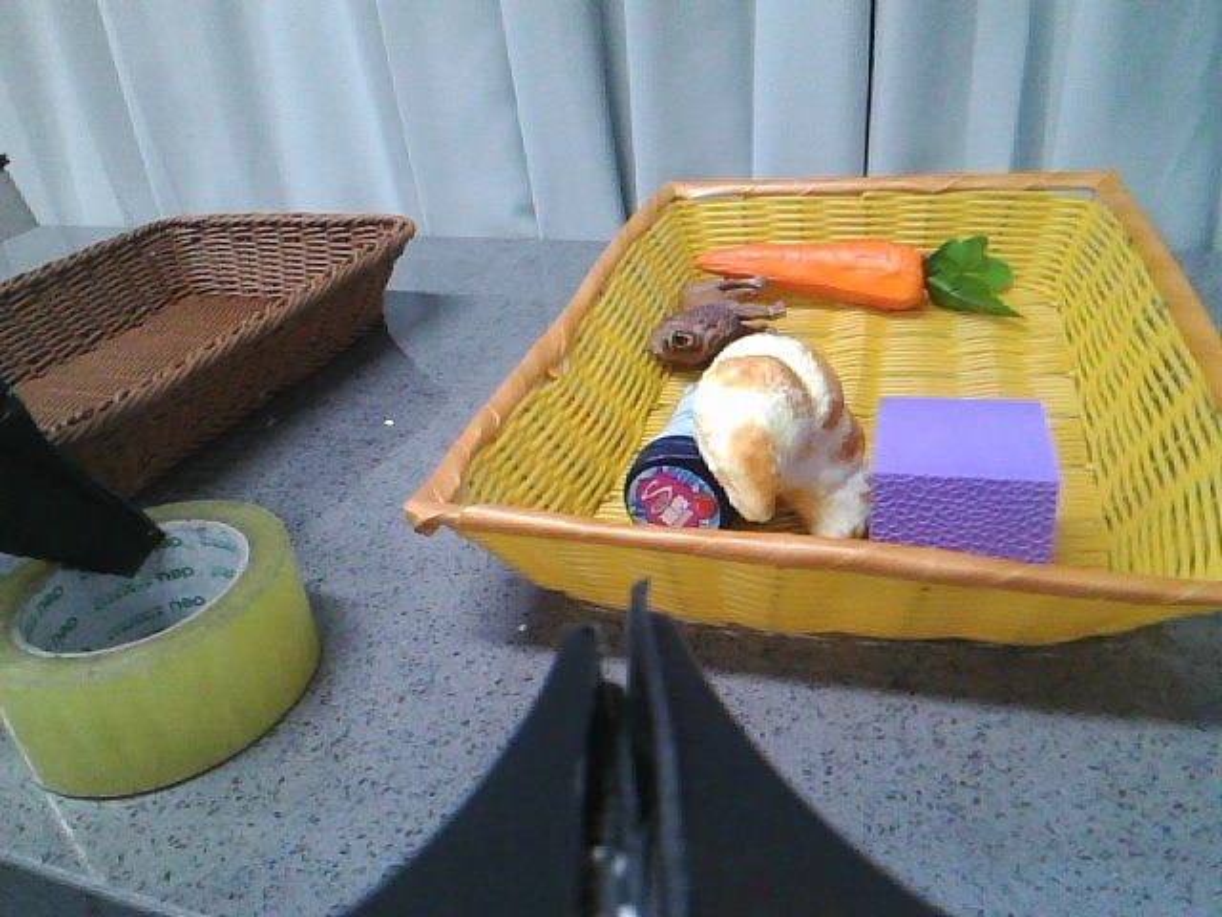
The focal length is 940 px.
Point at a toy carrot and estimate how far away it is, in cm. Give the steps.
Position in the image: (863, 272)
Edges: (697, 261), (1010, 277)
Size in pixels = sqrt((1010 - 697)**2 + (277 - 261)**2) = 313 px
Actual size ~ 19.0 cm
Depth = focal length * actual size / size in pixels = 940 * 19.0 / 313 = 57.1 cm
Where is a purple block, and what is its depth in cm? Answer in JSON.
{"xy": [965, 467], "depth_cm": 32.5}
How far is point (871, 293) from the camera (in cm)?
56.6
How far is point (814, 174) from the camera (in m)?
0.727
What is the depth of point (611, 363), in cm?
50.8
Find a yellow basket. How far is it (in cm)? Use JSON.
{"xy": [1114, 339], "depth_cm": 46.7}
